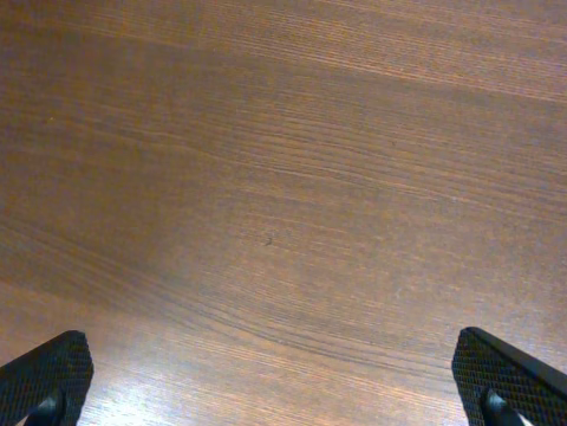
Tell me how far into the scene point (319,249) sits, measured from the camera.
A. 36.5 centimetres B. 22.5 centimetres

A

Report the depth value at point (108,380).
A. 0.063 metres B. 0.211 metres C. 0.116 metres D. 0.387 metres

D

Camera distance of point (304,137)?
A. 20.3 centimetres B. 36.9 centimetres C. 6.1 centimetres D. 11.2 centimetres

B

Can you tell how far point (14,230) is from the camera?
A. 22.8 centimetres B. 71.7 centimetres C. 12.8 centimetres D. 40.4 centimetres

D

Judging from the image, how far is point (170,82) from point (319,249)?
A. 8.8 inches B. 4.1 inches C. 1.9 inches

A

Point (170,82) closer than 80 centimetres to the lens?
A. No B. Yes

B

